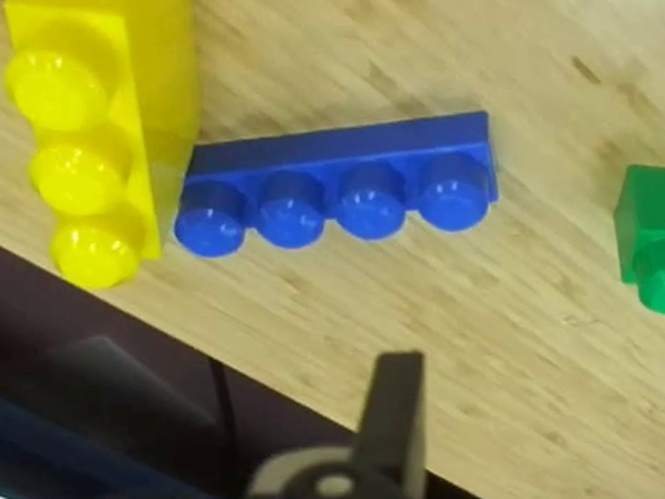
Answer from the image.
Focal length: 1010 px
Operator: Am I right that the spot at pixel x=302, y=359 is closer to the camera than the spot at pixel x=333, y=19, or not?
Robot: No.
Operator: From the camera, how far is the spot at pixel x=84, y=94?
Robot: 29.1 cm.
Operator: farther from camera: the spot at pixel x=481, y=253 or the spot at pixel x=618, y=473?
Robot: The spot at pixel x=618, y=473.
Operator: From the camera, how far is the spot at pixel x=653, y=233?
Robot: 38.2 cm.
Operator: depth of the spot at pixel x=261, y=125
Robot: 41.4 cm.
Operator: Measure the spot at pixel x=333, y=19 to the spot at pixel x=653, y=233, straight line.
Robot: 14.6 cm.
